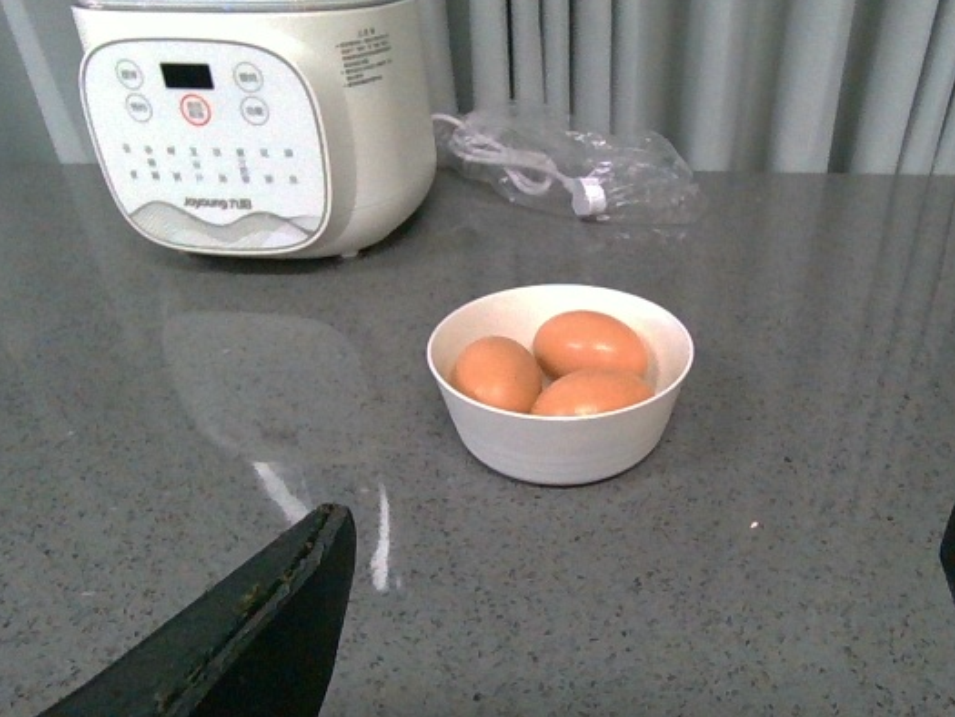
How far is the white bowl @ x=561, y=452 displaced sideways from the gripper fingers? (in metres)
0.015 m to the left or so.
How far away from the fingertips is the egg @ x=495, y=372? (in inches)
It's 8.7 in.
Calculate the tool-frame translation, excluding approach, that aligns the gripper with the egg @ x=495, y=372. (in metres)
Go 0.044 m to the left and 0.092 m down.
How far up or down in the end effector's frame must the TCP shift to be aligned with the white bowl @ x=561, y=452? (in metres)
Move the gripper 0.108 m down.
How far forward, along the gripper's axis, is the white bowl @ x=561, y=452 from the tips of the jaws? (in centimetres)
15.9 cm.
